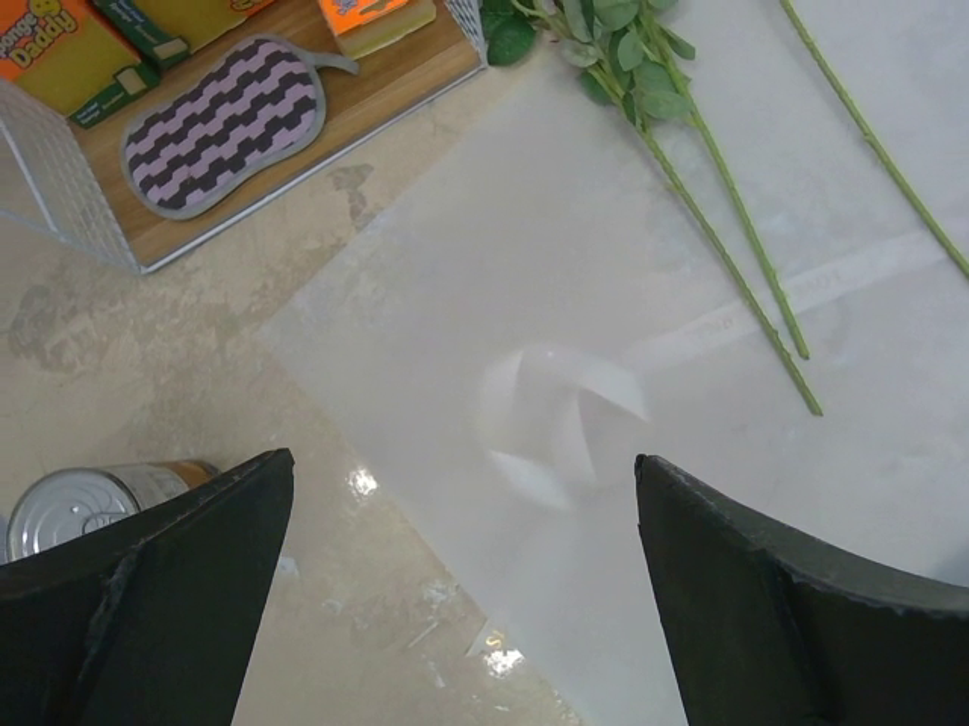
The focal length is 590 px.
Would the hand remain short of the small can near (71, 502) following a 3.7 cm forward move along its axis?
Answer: Yes.
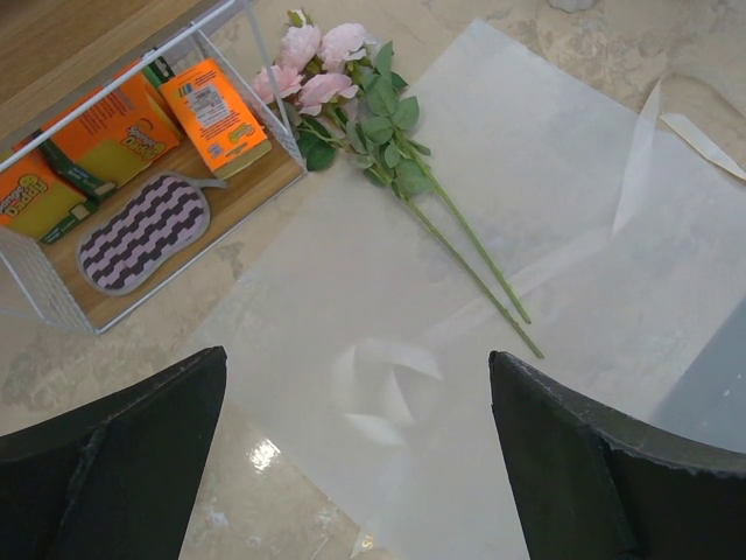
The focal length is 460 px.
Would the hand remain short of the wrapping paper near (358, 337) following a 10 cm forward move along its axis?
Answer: Yes.
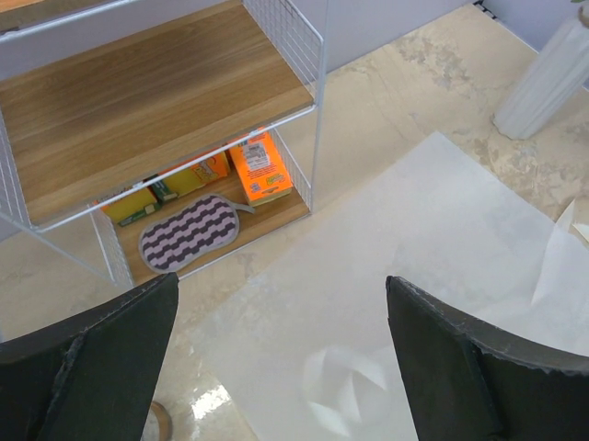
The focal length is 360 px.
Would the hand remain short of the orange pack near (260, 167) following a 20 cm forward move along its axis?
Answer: Yes.
